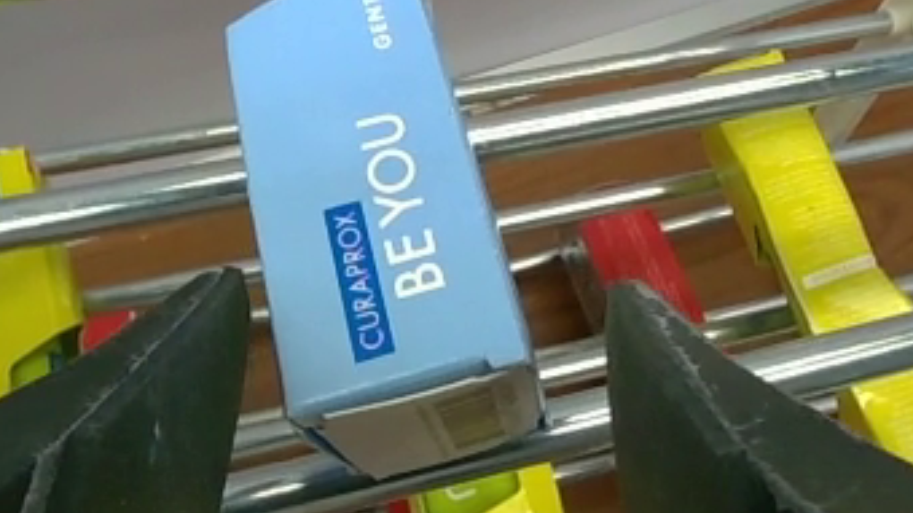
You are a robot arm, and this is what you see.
Question: To shove the yellow box at (796, 213) toward the middle of the image, which side of it do you press on, left or right?
Answer: right

Question: Is a left pan the correct fix for the yellow box at (796, 213) being off-centre?
Answer: no

